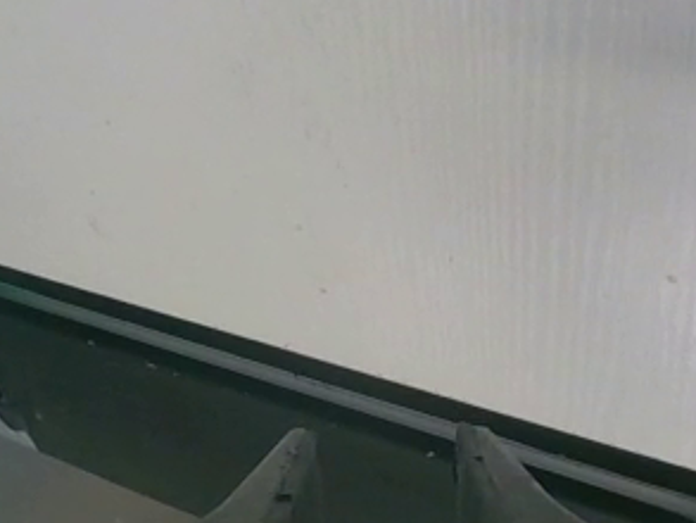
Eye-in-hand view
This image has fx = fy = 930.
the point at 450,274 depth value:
314 mm
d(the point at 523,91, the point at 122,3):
141 mm
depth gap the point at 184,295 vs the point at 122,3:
91 mm
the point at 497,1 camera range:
244 mm
